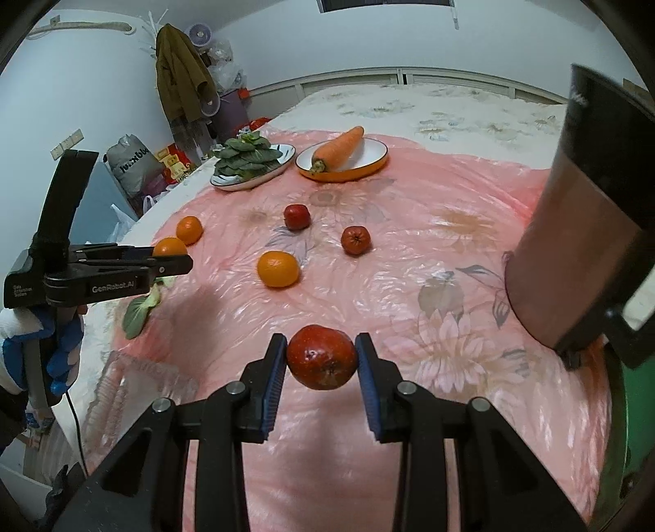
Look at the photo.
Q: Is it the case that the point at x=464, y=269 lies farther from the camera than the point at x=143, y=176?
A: no
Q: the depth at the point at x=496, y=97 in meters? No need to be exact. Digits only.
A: 0.72
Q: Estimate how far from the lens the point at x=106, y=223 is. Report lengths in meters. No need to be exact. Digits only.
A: 0.99
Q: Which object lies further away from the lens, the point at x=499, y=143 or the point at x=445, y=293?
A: point at x=499, y=143
